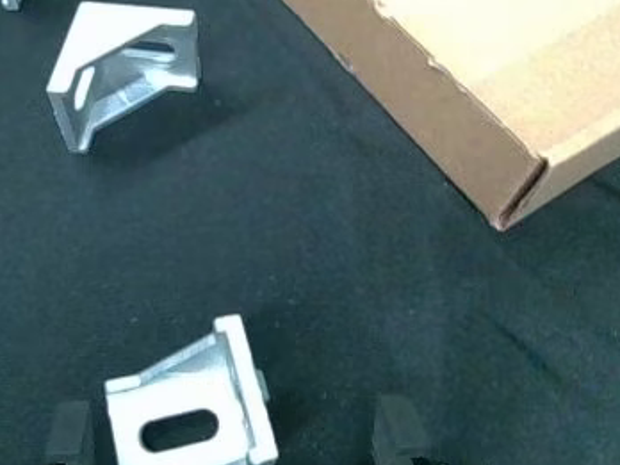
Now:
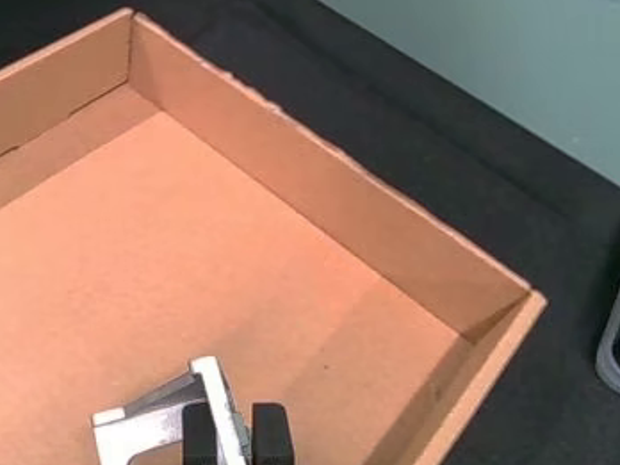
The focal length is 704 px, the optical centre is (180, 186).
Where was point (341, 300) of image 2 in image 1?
out of view
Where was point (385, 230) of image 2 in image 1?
out of view
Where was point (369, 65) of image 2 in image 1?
out of view
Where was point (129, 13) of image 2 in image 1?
out of view
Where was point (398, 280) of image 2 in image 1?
out of view
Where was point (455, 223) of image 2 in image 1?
out of view
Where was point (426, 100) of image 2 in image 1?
out of view
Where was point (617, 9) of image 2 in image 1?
out of view
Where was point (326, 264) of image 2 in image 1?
out of view
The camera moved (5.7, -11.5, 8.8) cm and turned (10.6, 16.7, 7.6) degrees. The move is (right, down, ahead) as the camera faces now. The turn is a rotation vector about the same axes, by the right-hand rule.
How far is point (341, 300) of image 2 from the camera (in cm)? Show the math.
In image 1: out of view, so can't triangulate
Depth ≈ 27.1 cm
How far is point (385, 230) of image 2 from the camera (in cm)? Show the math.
In image 1: out of view, so can't triangulate
Depth ≈ 26.9 cm
